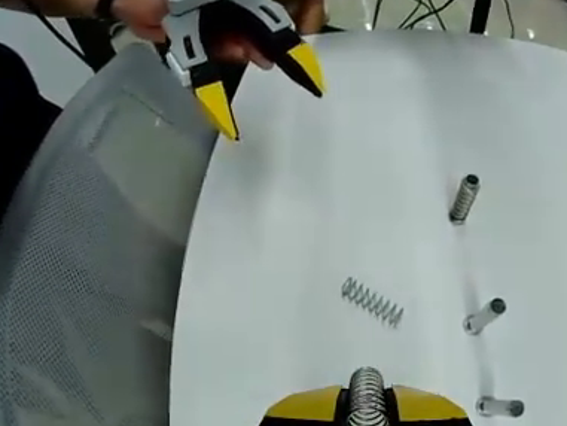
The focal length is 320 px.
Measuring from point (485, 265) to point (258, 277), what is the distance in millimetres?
202

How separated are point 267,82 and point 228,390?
40.5 centimetres

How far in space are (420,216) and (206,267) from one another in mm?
209

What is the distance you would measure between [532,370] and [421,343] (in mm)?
99

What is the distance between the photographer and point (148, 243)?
36.6 centimetres

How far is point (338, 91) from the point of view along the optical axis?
39.8 centimetres

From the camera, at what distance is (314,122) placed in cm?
37.1

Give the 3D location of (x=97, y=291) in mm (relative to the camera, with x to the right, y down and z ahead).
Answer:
(-210, 74, 296)

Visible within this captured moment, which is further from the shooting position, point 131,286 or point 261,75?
point 261,75

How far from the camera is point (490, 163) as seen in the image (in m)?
0.282

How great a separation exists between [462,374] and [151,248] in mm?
360

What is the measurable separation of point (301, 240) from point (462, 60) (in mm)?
385

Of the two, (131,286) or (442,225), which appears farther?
(131,286)

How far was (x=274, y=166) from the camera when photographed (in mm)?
346

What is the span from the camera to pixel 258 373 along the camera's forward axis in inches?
9.13

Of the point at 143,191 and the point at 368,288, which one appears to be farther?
the point at 143,191

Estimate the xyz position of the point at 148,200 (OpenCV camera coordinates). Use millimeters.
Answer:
(-169, -19, 366)

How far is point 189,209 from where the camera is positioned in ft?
1.341

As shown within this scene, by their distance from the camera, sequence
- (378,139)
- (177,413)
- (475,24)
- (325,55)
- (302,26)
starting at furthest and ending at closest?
(302,26)
(475,24)
(325,55)
(378,139)
(177,413)

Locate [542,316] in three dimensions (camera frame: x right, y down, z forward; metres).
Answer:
(0.212, 0.083, 0.187)

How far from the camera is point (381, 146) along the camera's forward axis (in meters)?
0.325

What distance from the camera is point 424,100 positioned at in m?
0.355

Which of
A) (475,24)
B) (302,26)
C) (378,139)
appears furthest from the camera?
(302,26)
